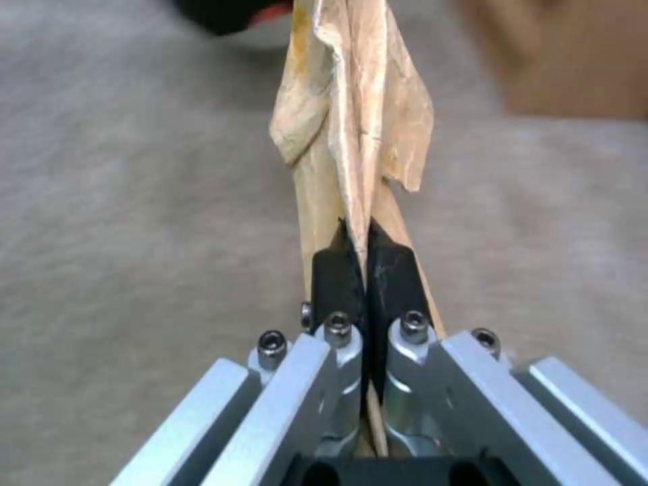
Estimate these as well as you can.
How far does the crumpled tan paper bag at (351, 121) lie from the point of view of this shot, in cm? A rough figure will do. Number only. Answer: 13
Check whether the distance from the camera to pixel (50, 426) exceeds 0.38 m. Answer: No.
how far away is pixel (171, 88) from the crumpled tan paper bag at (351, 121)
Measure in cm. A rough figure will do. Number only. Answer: 32
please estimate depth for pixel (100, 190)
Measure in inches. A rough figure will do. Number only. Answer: 11
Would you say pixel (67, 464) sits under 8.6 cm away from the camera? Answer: No.
